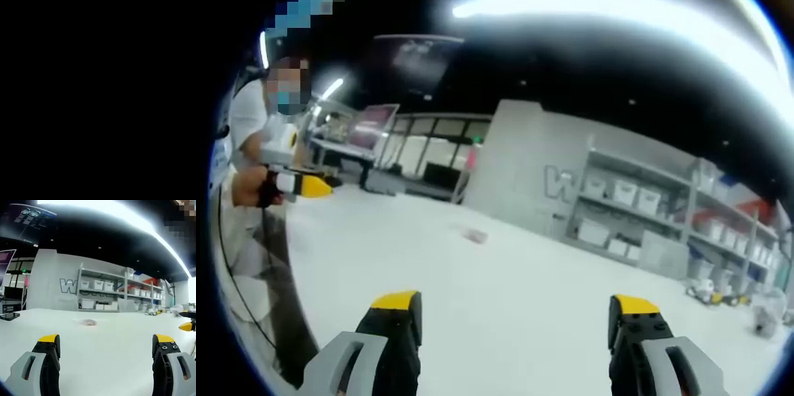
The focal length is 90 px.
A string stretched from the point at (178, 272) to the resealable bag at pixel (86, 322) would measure 239.7 inches.
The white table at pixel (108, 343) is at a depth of 9.8 inches.
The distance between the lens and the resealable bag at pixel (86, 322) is 20.3 inches.
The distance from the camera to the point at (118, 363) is 5.4 inches.
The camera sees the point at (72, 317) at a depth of 26.8 inches.
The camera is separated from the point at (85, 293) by 142.8 inches.
